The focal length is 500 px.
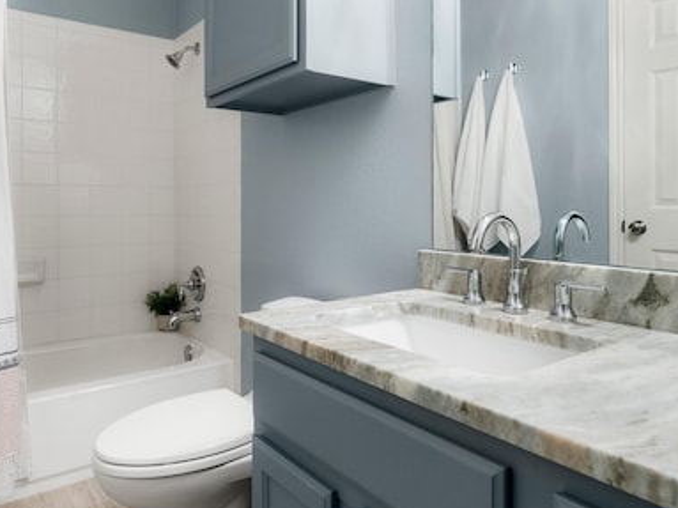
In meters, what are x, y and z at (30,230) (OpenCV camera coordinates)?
(-1.53, -0.12, 2.43)

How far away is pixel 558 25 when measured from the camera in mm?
1050

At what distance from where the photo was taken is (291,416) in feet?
3.00

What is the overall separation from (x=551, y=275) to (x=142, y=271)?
2294 mm

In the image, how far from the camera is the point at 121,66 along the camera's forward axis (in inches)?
103

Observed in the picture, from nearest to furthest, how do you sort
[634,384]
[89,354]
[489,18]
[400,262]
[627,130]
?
[634,384], [627,130], [489,18], [400,262], [89,354]

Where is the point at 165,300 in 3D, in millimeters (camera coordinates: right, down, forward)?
(-943, 239, 2720)

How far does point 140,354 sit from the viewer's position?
2731mm

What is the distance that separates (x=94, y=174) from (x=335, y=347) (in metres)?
2.28

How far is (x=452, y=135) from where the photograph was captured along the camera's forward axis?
1.28m

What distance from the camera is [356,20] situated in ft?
4.27

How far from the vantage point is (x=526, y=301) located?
1.13 meters

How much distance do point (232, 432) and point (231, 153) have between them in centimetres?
129

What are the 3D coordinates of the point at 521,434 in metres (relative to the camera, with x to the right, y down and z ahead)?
(0.18, 0.18, 0.55)

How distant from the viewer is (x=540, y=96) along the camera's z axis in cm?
109

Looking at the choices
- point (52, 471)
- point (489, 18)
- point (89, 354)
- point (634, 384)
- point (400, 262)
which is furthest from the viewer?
point (89, 354)

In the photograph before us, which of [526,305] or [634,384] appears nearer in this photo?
[634,384]

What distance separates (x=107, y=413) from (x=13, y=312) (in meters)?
0.57

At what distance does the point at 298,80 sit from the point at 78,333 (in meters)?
1.98

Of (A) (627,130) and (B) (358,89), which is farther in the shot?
(B) (358,89)

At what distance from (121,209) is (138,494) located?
180 centimetres

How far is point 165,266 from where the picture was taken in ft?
9.39

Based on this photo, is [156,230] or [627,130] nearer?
[627,130]
